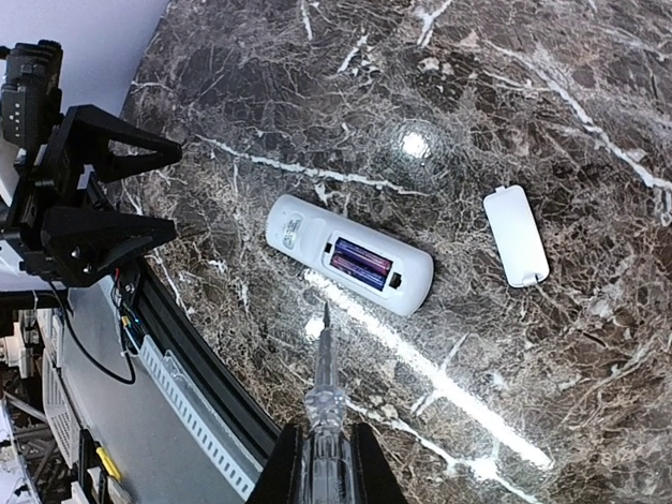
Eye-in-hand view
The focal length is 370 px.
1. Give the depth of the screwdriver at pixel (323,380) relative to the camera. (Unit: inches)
About 4.3 inches from the camera.
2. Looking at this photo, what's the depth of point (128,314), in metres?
It's roughly 0.466 metres from the lens.
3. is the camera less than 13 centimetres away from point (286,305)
No.
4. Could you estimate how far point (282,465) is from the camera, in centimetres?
Depth: 6.9 centimetres.
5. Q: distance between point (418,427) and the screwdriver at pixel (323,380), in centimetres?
Estimated: 17.3 centimetres.
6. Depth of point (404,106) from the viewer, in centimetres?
It's 25.2 centimetres away.
